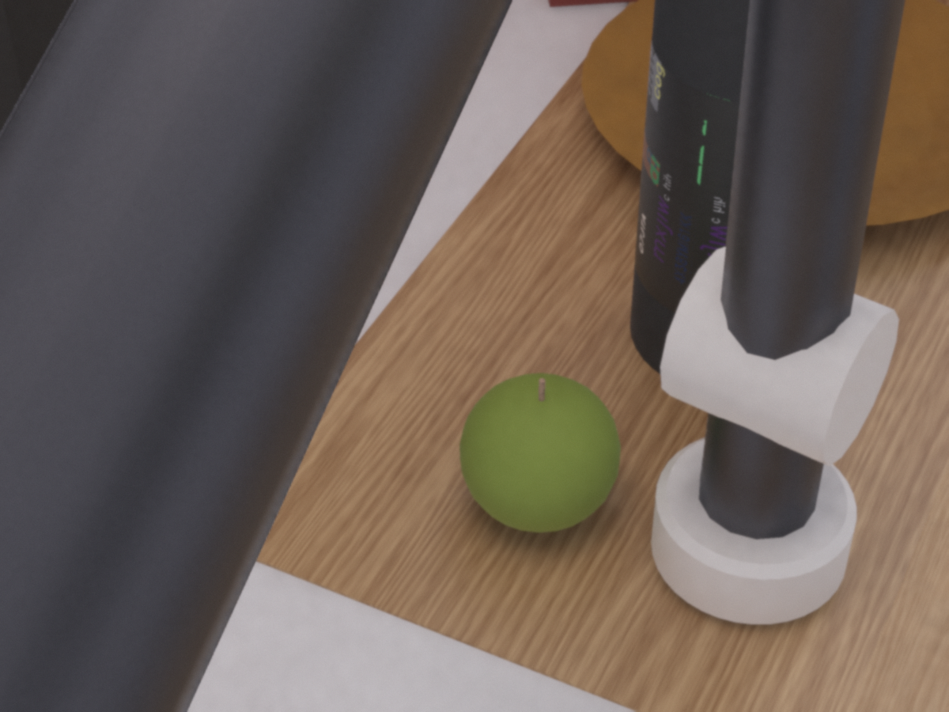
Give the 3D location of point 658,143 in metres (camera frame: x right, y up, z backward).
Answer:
(0.075, 0.086, -0.699)

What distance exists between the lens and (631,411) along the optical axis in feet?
2.473

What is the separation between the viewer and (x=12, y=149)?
0.179 meters

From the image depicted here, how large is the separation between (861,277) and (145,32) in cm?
67.7

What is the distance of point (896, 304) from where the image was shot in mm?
805

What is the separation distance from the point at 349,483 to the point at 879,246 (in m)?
0.295

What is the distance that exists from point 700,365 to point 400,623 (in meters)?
0.163

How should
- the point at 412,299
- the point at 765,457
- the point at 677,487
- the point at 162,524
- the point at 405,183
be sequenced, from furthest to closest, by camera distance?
the point at 412,299, the point at 677,487, the point at 765,457, the point at 405,183, the point at 162,524

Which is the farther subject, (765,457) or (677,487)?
(677,487)

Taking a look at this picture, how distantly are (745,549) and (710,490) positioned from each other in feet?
0.084

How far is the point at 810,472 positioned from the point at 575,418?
3.68 inches

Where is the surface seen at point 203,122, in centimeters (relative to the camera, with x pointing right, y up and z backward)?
(-2.8, 2.4, -17.5)

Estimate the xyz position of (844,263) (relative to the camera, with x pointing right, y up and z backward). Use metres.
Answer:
(0.121, 0.030, -0.563)

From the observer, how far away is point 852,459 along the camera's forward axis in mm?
732

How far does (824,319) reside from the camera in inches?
22.76

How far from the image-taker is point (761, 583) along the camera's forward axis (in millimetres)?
646

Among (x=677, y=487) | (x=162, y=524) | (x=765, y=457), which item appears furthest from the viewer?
(x=677, y=487)

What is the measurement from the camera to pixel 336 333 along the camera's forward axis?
0.606 feet

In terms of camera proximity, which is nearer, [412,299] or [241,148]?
[241,148]

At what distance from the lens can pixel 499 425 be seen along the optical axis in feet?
2.200

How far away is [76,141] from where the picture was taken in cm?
17.4

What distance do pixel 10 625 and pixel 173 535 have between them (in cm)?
1.8
